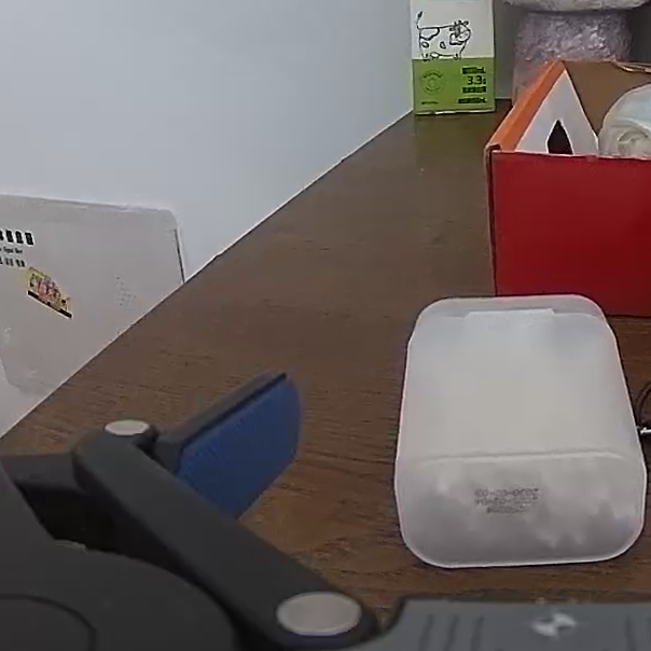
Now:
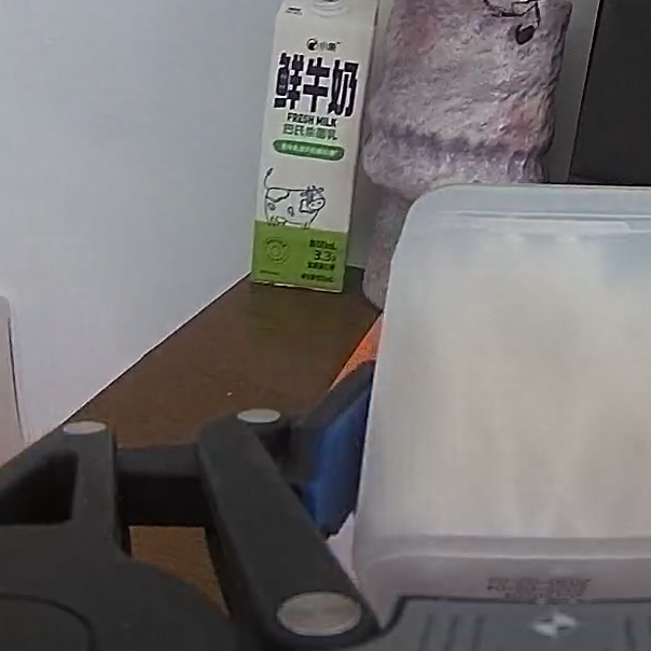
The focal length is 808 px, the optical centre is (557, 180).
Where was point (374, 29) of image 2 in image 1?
out of view
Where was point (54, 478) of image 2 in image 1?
on the gripper
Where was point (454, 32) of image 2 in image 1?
out of view
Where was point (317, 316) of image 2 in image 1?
[479, 124]
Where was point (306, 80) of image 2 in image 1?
out of view
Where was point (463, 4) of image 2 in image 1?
out of view
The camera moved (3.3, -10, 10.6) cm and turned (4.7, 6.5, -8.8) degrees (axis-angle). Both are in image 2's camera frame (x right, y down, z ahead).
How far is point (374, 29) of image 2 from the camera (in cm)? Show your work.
Match in image 1: out of view, so can't triangulate
Estimated depth ≈ 54.0 cm
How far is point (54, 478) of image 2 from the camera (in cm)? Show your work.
Match in image 1: it moves with the camera, so can't triangulate
Estimated depth ≈ 7.7 cm
